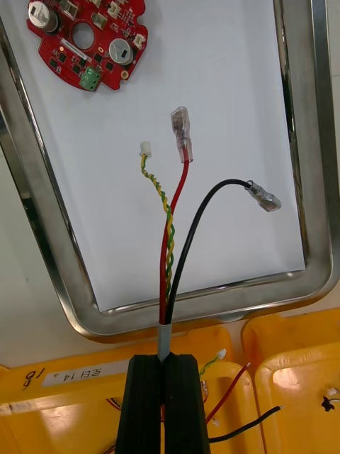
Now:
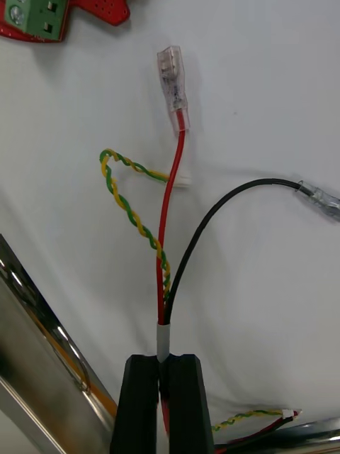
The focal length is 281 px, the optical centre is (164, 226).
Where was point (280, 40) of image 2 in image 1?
[171, 104]
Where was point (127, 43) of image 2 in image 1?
[117, 96]
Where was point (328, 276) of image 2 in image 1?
[191, 203]
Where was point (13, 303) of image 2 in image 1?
[49, 194]
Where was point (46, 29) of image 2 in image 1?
[90, 87]
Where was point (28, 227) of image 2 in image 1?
[63, 161]
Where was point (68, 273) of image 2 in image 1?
[76, 186]
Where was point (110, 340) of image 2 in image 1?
[89, 226]
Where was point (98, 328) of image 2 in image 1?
[84, 219]
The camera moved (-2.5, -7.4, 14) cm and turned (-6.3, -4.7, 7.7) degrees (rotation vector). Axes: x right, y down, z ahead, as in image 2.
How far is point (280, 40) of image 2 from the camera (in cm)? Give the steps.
In image 1: (171, 104)
Lens distortion: small
Corrected for the turn = (171, 104) rotated by (6.3, 4.7, -7.7) degrees = (176, 63)
Disparity in x = 176 − 280 = -104 px
Pixels from centre = 176 − 164 = 12 px
Depth = (focal length × move right − pixels from centre × move ahead) / disparity = (281 × (-2.5) − 12 × 14) / (-104) = (-702.5 − 168) / (-104) = -870.5 / (-104) = 8.4 cm
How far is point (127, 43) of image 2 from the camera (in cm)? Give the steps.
In image 1: (117, 96)
Lens distortion: small
Corrected for the turn = (117, 96) rotated by (6.3, 4.7, -7.7) degrees = (119, 65)
Disparity in y = 65 − 43 = 22 px
Pixels from centre = 65 − 226 = -161 px
Depth = (focal length × move down − pixels from centre × move ahead) / disparity = (281 × (-7.4) − (-161) × 14) / 22 = (-2079.4 − (-2254)) / 22 = 174.6 / 22 = 7.9 cm
